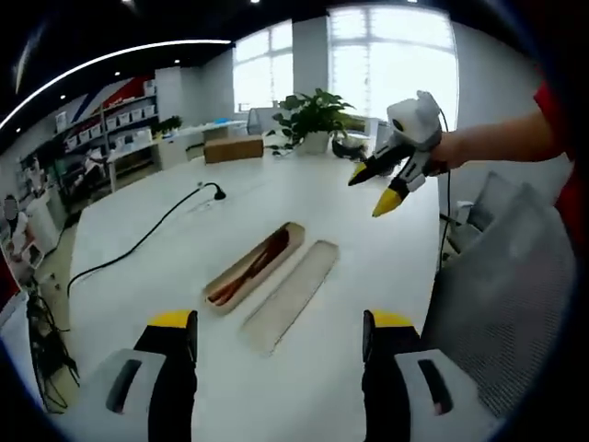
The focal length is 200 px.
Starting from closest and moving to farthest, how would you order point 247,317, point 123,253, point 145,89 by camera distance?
point 247,317
point 123,253
point 145,89

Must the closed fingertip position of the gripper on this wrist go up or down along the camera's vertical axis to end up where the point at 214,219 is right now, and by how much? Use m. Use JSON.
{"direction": "up", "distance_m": 0.059}

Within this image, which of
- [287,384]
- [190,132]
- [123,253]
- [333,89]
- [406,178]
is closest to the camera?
[287,384]

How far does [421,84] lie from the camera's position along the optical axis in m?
1.406

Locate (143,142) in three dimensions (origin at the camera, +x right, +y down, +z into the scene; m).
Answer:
(-2.317, -1.291, 2.288)

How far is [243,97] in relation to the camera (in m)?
3.519

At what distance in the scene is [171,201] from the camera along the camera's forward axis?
563 millimetres

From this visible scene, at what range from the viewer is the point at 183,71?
11.682 ft

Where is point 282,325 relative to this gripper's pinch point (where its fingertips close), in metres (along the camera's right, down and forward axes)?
(-0.004, 0.092, 0.122)

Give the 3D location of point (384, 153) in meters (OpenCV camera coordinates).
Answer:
(0.163, -0.118, 0.287)

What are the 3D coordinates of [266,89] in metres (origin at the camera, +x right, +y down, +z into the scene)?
(-0.404, -2.518, 3.060)

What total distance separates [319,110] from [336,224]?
0.715 metres

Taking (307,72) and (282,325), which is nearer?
(282,325)

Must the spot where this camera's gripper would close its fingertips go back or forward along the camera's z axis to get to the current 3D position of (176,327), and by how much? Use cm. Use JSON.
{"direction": "back", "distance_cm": 4.7}

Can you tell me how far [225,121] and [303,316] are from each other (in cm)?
387.0

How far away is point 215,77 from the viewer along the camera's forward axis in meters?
3.736

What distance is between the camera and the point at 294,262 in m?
0.349

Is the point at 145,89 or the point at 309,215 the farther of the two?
the point at 145,89

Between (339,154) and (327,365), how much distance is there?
3.111ft

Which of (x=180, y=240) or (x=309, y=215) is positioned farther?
(x=309, y=215)

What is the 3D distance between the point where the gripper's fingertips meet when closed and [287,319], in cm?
15.6

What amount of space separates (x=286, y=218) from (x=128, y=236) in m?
0.443

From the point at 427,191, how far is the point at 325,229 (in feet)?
1.834

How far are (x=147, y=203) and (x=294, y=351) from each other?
655mm

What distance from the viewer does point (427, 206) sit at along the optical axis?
53.9cm

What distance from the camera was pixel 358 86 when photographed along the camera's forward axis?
77.15 inches

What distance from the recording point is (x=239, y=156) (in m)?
0.905
